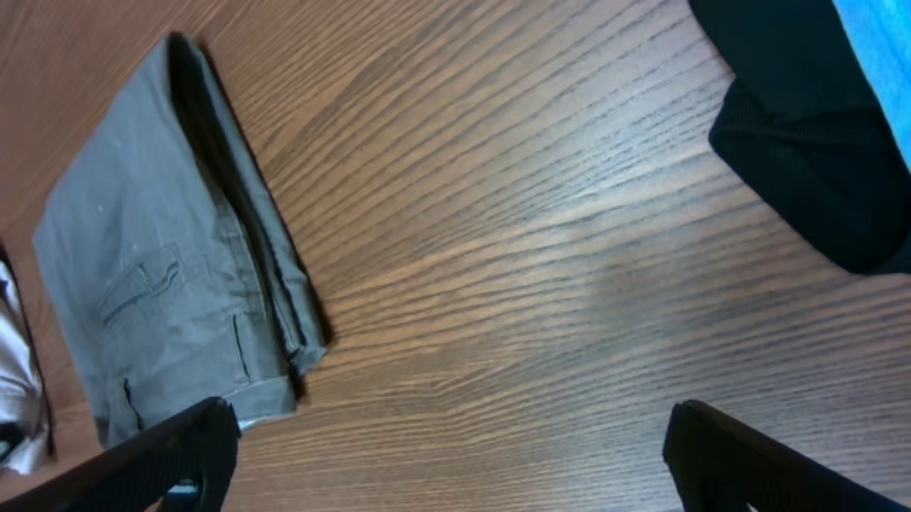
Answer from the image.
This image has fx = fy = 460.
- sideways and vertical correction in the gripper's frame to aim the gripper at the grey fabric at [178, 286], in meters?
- left: 0.206 m, then down: 0.094 m
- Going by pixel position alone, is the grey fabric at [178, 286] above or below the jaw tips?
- above
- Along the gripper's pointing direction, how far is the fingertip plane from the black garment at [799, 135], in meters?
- about 0.109 m
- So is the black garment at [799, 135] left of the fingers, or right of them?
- right
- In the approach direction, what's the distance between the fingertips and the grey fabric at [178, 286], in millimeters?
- about 229 mm
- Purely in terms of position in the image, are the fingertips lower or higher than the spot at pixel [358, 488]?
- higher
